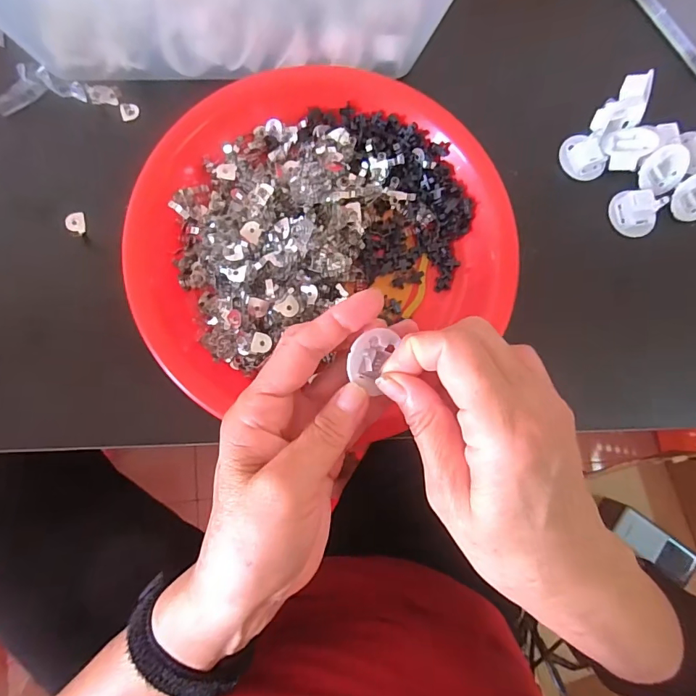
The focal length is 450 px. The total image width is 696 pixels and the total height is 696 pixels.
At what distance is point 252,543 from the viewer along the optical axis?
182 millimetres

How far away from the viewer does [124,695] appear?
22.4 centimetres

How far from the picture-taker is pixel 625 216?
30.8 centimetres

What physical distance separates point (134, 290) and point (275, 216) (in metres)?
0.094

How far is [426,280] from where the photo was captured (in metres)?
0.293

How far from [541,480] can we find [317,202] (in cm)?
19.7

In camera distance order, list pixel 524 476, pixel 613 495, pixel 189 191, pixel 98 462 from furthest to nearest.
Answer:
pixel 613 495 > pixel 98 462 > pixel 189 191 > pixel 524 476

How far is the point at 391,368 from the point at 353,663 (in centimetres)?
19.5

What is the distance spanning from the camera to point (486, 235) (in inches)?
11.27

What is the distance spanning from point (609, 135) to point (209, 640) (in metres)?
0.385

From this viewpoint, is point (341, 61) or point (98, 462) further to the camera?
point (98, 462)

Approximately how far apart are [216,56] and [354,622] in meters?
0.388

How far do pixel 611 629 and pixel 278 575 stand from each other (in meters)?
0.136

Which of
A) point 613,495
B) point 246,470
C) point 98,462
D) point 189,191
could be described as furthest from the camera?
point 613,495

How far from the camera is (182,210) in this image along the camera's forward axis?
26.9cm

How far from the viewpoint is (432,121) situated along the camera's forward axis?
28.7 cm

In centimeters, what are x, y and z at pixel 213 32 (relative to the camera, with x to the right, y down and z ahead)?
(-8.5, -19.9, 27.3)

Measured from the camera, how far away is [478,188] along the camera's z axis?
11.26 inches

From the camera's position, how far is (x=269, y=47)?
0.284 m

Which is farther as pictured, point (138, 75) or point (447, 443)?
point (138, 75)

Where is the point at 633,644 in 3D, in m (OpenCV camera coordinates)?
(0.116, 0.120, 0.188)

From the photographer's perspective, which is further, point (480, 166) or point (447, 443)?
point (480, 166)

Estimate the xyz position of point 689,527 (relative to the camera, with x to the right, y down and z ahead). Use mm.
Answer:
(516, 270, 700)
